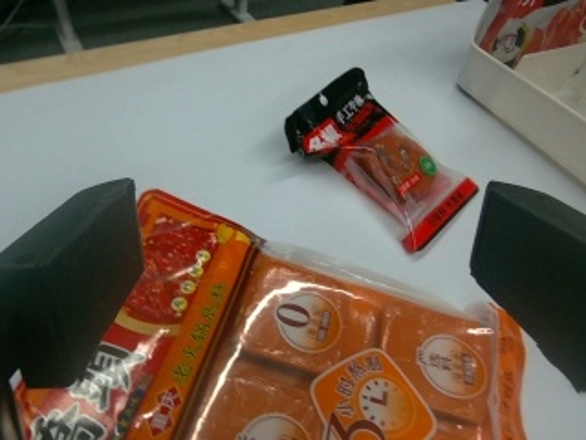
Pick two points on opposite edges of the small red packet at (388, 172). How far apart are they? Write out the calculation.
Real size ≈ 14.3 cm
Edges: (313, 97), (442, 226)
Size in pixels = √((442 - 313)² + (226 - 97)²) = 182 px
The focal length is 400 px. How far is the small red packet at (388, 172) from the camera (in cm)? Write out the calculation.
Depth = focal length · real size / size in pixels = 400 · 14.3 / 182 = 31.4 cm
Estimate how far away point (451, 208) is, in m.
0.31
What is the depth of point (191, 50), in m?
0.43
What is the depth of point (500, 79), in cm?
38.0
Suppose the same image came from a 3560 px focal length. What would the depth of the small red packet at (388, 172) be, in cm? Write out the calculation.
Depth = focal length · real size / size in pixels = 3560 · 14.3 / 182 = 279.7 cm
